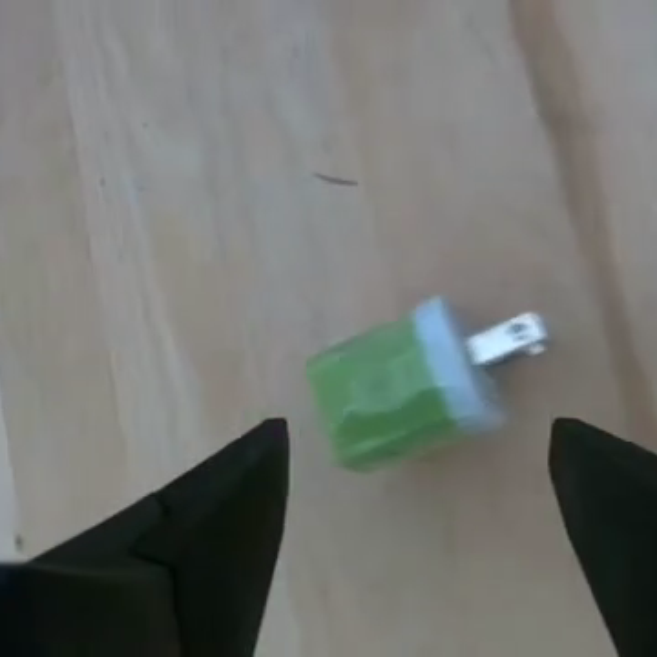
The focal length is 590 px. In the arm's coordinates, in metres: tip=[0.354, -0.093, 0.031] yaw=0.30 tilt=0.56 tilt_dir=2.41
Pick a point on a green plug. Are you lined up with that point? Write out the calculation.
Green plug: at (395, 389)
Going straight down, the gripper lands at: (430, 434)
Error right in the image ≈ -0.007 m
Error up in the image ≈ 0.009 m
Image right, in the arm's axes = (cos(yaw), sin(yaw)) = (cos(0.30), sin(0.30)) = (0.955, 0.296)
Image up, in the arm's axes = (-sin(yaw), cos(yaw)) = (-0.296, 0.955)
Move = error right × image right + error up × image up = -0.007 × (0.955, 0.296) + 0.009 × (-0.296, 0.955) = (-0.009, 0.007) m
Goal = tip + move = (0.354, -0.093) + (-0.009, 0.007) = (0.345, -0.086) m
Length of the move = √((-0.009)² + 0.007²) = 0.011 m
Lined up (within 0.02 m)? 0.011 < 0.02, so yes
